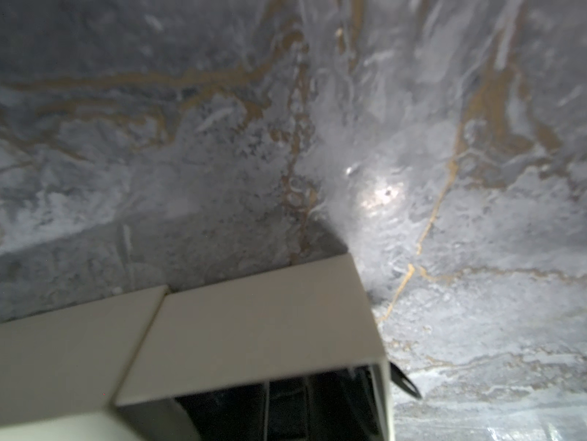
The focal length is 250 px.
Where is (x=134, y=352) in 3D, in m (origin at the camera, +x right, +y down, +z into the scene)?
(-0.044, 0.034, 0.069)

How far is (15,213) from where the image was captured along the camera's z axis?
0.233ft

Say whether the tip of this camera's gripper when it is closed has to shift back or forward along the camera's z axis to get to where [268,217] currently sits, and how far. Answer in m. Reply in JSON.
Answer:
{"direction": "back", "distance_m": 0.026}

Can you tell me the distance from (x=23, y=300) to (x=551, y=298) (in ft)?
0.634

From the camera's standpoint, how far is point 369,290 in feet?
0.290

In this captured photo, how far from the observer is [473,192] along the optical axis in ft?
0.224

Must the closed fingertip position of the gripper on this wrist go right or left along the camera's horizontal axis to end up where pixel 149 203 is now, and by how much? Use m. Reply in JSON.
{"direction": "left", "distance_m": 0.039}

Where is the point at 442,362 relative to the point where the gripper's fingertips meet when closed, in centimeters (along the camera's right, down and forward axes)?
(6.8, 1.3, 1.6)

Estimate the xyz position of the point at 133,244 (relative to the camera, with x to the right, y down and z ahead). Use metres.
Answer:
(-0.051, 0.007, 0.077)

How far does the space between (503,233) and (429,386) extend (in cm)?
8.7

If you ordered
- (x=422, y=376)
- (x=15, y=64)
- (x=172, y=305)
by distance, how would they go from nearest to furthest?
(x=15, y=64)
(x=172, y=305)
(x=422, y=376)

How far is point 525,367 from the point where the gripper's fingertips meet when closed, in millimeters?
108

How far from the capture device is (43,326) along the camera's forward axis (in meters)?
0.087

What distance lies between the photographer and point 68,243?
0.077 meters

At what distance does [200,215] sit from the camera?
0.071 m

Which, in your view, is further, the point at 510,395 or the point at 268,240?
the point at 510,395

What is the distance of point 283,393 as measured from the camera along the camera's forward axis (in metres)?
0.067

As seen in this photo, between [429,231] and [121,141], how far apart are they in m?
0.088

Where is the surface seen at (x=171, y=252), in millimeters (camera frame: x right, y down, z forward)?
(-39, 9, 79)

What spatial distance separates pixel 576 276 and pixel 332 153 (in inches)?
3.68

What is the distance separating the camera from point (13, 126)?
0.189ft

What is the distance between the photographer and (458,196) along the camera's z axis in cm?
6.9

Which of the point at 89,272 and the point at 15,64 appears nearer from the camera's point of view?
the point at 15,64

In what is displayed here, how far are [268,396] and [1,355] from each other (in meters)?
0.092

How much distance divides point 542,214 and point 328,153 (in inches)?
2.55

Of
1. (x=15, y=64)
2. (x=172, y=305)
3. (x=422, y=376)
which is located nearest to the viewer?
(x=15, y=64)
